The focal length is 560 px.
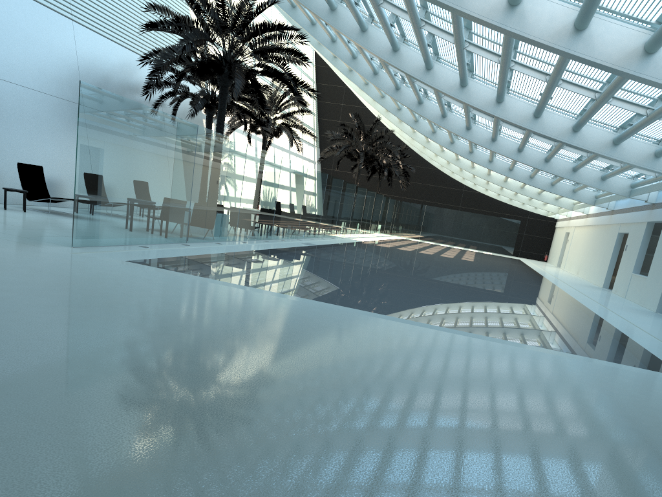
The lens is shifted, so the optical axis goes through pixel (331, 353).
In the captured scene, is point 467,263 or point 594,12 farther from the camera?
point 467,263

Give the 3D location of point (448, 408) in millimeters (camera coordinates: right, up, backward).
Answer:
(946, -437, -4518)

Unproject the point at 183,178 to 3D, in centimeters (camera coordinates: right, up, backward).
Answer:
(-328, 389, -1258)

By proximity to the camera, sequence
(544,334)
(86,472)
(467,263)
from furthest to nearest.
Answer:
(467,263) > (544,334) > (86,472)

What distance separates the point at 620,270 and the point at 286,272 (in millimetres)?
15132

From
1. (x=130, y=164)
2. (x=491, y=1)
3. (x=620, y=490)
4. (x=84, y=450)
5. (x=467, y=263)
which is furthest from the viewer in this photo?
(x=467, y=263)

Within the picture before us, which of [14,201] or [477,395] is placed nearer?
[477,395]

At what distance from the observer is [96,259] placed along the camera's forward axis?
28.8ft

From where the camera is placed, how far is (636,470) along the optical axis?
3.87m

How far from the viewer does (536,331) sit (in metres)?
9.38

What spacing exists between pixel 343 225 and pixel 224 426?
25.5 meters

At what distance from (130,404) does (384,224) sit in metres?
37.6

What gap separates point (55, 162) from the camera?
17.2 metres

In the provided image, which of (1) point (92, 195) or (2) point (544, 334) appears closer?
(2) point (544, 334)

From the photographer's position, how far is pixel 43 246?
9230 millimetres

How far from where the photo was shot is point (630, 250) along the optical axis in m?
20.2

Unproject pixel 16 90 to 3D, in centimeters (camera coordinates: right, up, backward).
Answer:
(-877, 733, -1572)

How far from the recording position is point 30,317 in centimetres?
506

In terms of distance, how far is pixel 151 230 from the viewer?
38.7 ft

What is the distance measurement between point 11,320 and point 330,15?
12.7 m

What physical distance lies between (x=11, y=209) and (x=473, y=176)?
94.4 ft

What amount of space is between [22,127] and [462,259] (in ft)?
62.2

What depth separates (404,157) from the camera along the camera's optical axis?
132 ft
